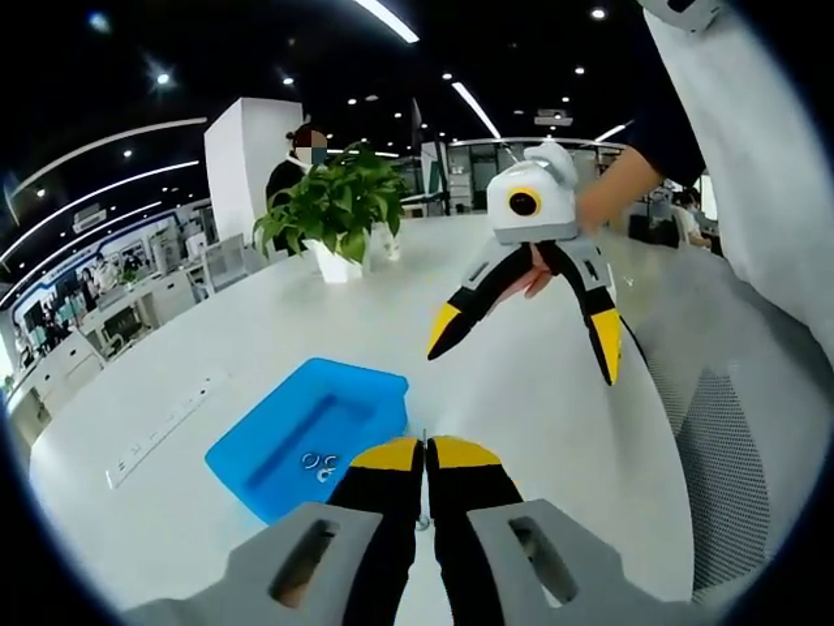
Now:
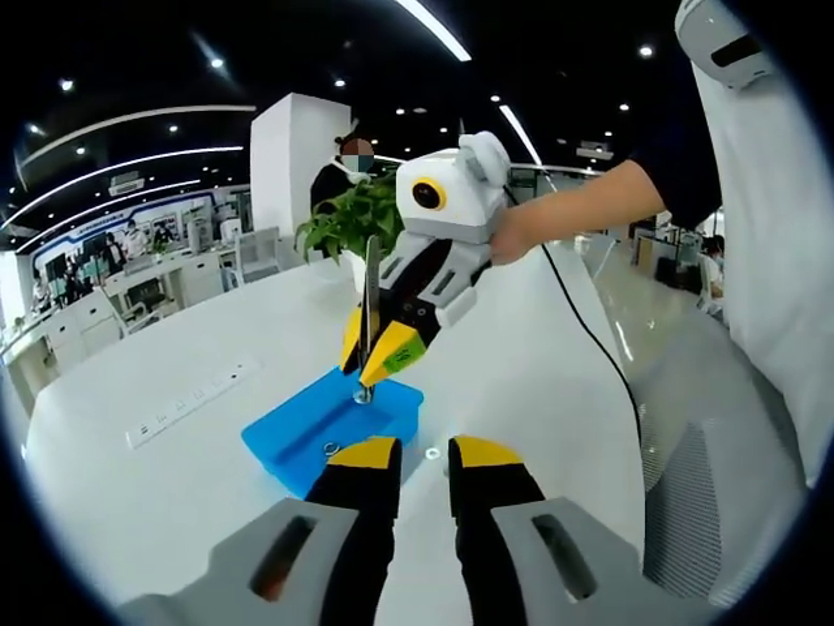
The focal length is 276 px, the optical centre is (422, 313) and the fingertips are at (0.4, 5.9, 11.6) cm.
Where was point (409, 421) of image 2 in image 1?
[395, 413]
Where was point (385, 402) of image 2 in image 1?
[364, 395]
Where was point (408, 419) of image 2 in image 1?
[393, 410]
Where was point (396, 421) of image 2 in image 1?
[379, 415]
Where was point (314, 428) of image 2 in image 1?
[289, 438]
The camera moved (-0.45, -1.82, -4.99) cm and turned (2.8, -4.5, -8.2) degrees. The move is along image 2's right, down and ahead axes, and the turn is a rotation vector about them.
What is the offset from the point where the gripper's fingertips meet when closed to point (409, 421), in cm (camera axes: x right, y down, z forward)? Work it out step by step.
In image 1: (395, 413)
Lens distortion: small
Without the rotation = (395, 413) rotated by (-2.8, 4.5, 8.2) degrees = (401, 424)
Disparity in x = 401 − 409 = -8 px, too small to triangulate
Estimated depth ≈ 27.1 cm
Right of the camera ≈ -1.3 cm
Down from the camera ≈ 11.2 cm
From the fingertips = (right, down, depth) − fingertips = (-1.3, 11.2, 27.1) − (0.4, 5.9, 11.6) = (-1.7, 5.3, 15.5) cm
Would closing now pinch that exact spot? no
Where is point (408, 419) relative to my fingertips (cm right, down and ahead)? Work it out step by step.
In image 1: (393, 410)
Lens distortion: small
Without the rotation = (393, 410) rotated by (-2.8, 4.5, 8.2) degrees = (400, 421)
Disparity in x = 400 − 408 = -8 px, too small to triangulate
Estimated depth ≈ 26.7 cm
Right of the camera ≈ -1.4 cm
Down from the camera ≈ 10.8 cm
From the fingertips = (right, down, depth) − fingertips = (-1.4, 10.8, 26.7) − (0.4, 5.9, 11.6) = (-1.8, 4.9, 15.1) cm
Would closing now pinch that exact spot? no
